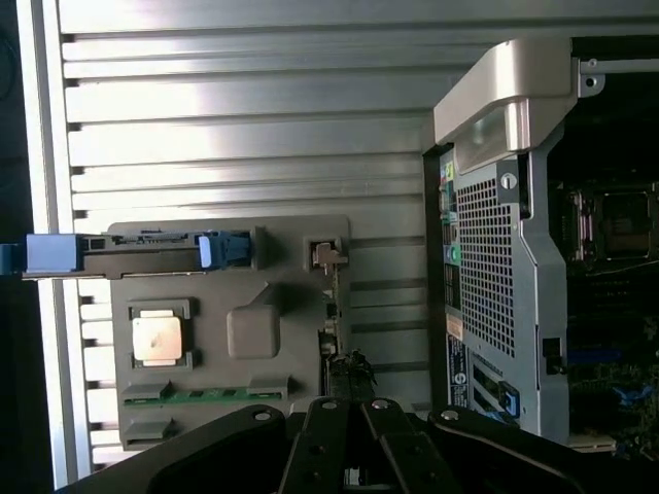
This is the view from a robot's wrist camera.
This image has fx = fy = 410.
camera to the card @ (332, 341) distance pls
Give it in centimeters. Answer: 30.7 cm.
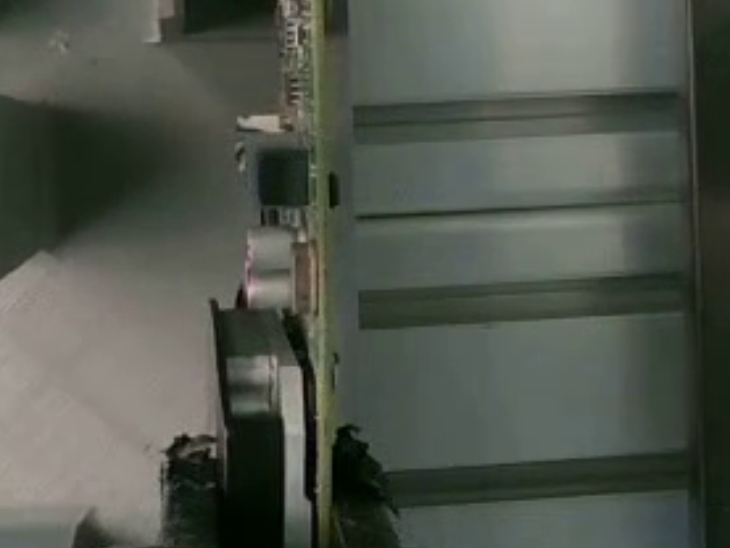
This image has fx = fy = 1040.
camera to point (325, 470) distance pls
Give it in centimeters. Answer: 14.0 cm.
